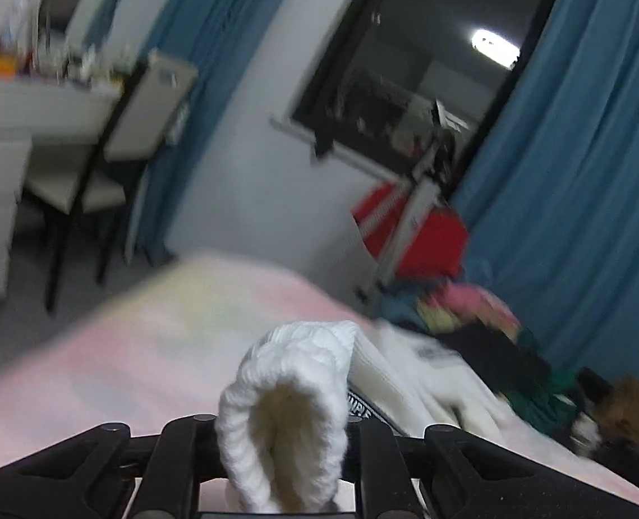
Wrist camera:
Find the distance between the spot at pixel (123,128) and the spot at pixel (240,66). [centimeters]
Around 85.3 cm, point to point.
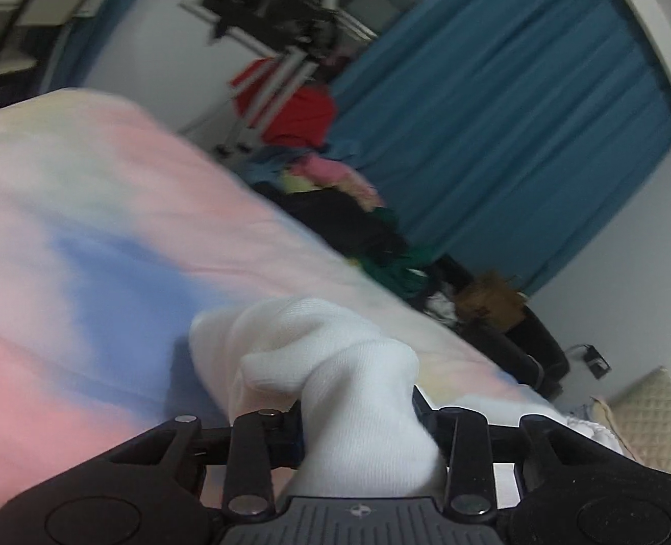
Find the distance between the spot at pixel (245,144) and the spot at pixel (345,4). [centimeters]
Around 95.5 cm, point to point.
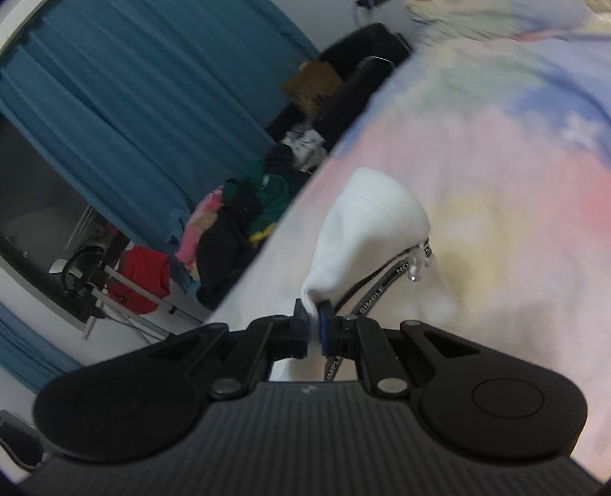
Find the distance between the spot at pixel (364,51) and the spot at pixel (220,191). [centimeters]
Around 111.7 cm, point to point.
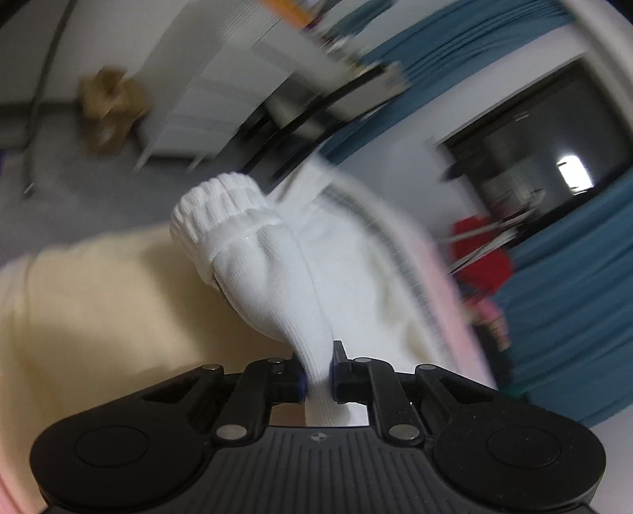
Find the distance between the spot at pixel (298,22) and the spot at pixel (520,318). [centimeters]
Around 206.5 cm, point to point.
